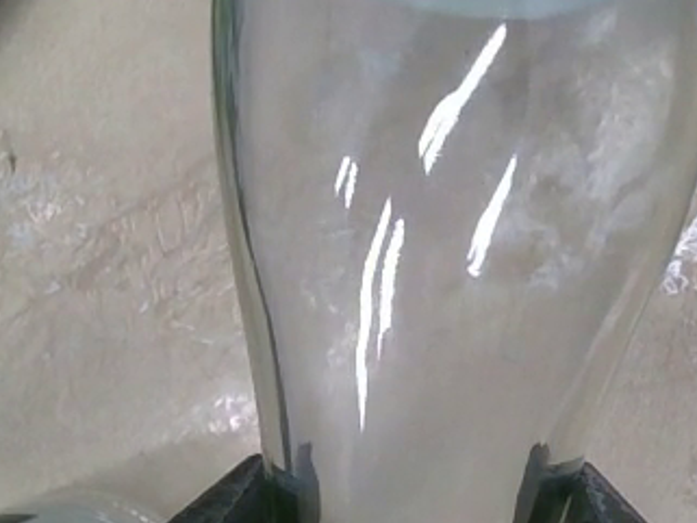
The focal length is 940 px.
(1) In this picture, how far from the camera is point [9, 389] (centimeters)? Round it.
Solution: about 31cm
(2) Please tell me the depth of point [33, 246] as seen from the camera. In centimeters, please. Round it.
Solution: about 31cm
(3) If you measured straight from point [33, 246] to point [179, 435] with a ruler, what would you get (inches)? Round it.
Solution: about 3in
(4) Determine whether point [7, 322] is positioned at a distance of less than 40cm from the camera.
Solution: yes
